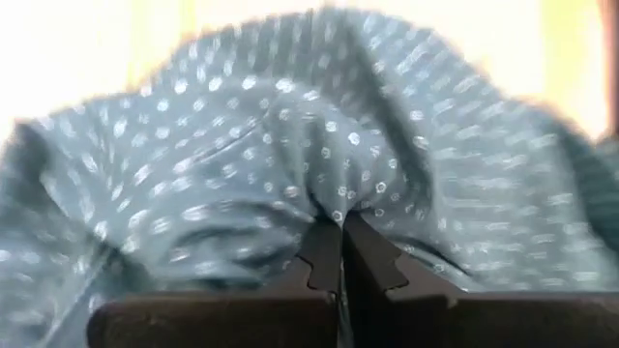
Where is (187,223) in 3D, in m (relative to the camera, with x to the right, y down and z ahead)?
(-0.042, 0.016, 0.105)

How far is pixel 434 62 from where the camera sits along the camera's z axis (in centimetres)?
12.7

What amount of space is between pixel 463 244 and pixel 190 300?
10.8 cm

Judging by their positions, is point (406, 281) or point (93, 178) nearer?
point (406, 281)

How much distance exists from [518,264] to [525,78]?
0.294 feet

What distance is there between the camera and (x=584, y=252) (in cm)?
12.1

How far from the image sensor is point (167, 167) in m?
0.111

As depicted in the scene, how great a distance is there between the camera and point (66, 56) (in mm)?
138

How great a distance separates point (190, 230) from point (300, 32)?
0.281 feet

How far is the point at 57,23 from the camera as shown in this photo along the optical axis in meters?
0.137

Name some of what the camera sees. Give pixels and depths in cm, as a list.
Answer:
- teal garment (324, 197): 10.4 cm
- cloth (339, 224): 9.5 cm

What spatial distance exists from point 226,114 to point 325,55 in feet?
0.146

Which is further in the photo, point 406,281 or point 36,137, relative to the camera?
point 36,137

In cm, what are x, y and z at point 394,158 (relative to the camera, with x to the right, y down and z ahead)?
(3.0, -0.7, 11.5)

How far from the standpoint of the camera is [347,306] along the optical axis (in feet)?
0.305

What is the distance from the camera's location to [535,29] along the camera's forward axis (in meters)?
0.150

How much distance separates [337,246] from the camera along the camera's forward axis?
0.261 feet
